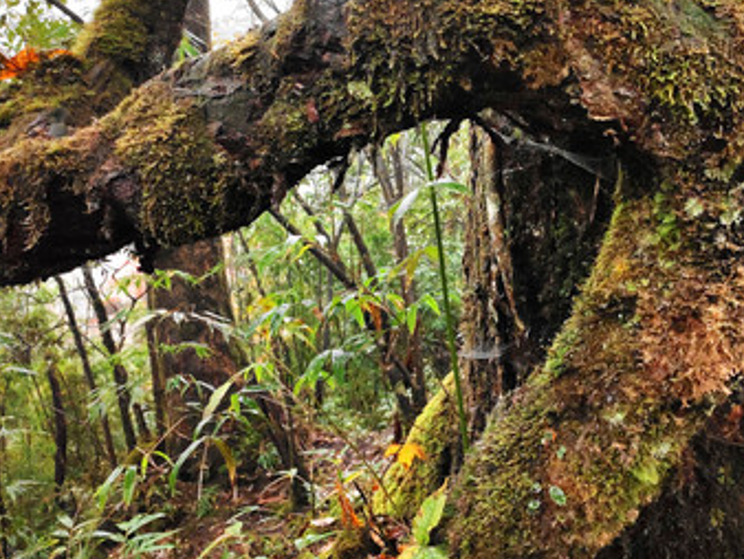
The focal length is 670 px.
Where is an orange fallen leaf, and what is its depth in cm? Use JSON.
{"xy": [16, 60], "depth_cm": 118.1}
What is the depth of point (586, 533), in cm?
97.4
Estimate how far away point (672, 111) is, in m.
1.049
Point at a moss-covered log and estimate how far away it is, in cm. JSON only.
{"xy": [454, 58], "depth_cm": 102.0}
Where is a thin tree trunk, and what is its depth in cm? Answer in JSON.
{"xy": [86, 368], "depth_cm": 311.6}
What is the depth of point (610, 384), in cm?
101.8
